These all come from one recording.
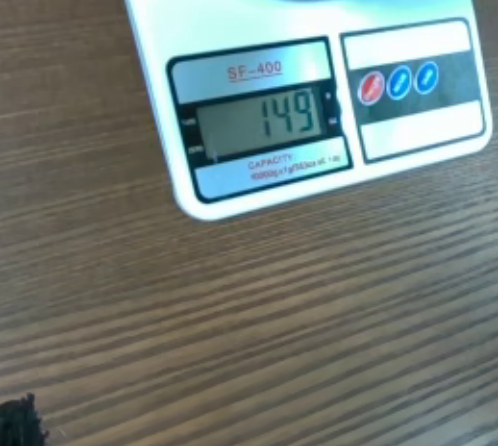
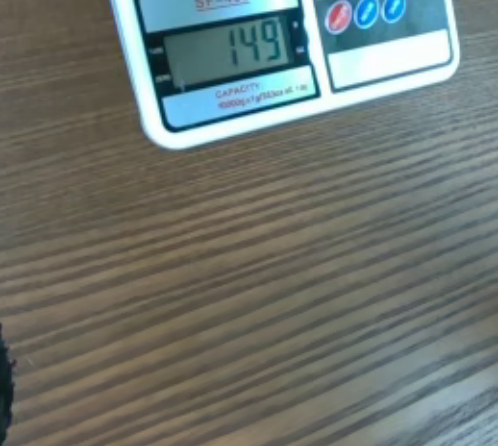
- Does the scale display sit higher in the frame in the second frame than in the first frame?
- Yes.
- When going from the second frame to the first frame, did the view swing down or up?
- Up.
